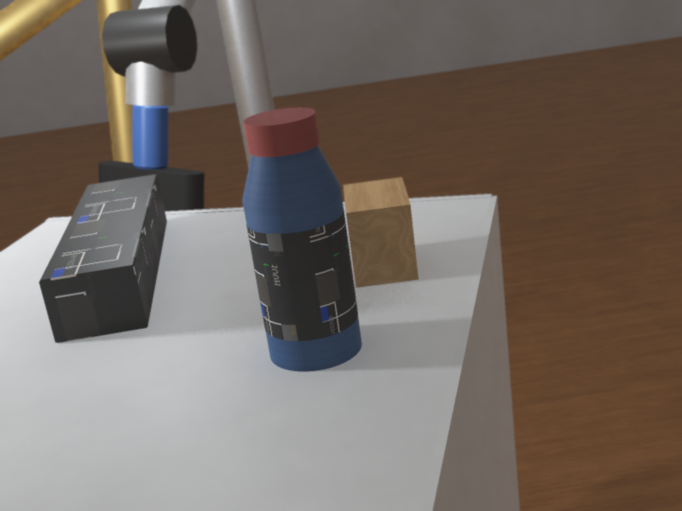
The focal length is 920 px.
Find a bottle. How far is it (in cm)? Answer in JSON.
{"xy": [299, 244], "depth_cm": 37.6}
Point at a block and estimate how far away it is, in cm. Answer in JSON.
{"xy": [380, 232], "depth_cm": 46.6}
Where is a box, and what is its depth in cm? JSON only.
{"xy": [106, 261], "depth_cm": 46.1}
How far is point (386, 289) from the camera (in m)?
0.469
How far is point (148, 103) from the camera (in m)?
1.018
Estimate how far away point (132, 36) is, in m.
0.996
